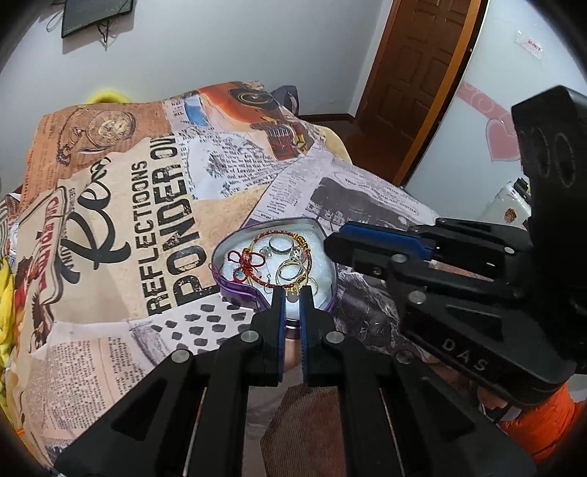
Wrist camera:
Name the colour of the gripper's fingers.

The gripper's fingers are black.

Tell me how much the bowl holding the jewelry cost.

I can't tell what the bowl cost from a photo.

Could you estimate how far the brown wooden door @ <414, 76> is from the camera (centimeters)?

126.7cm

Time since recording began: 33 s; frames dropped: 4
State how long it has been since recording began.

It has been 33 seconds since recording began.

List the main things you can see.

A bowl, rings and bracelets, a printed fabric cover, a door, a black gripper.

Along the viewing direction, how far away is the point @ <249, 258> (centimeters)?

18.0cm

